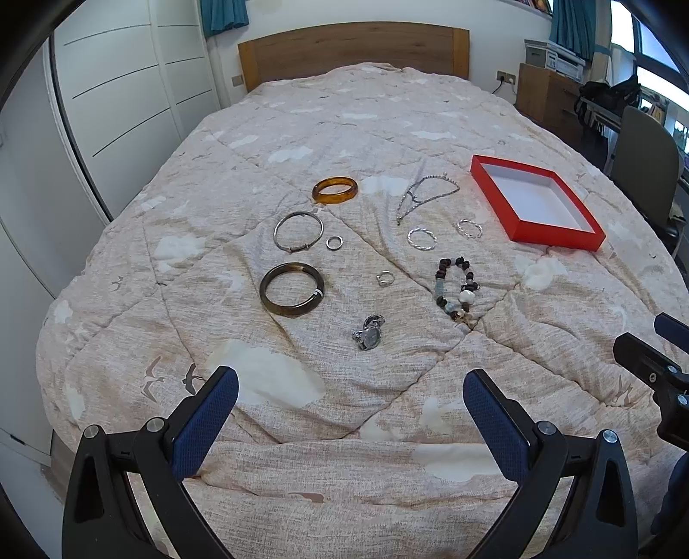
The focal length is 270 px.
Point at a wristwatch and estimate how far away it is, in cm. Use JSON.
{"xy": [369, 336], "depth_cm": 26.3}
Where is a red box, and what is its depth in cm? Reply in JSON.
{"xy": [556, 232], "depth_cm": 28.8}
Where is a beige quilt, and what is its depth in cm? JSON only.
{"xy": [345, 128], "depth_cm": 62.9}
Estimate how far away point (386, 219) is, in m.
0.35
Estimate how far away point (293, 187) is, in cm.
43.1
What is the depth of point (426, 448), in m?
0.19
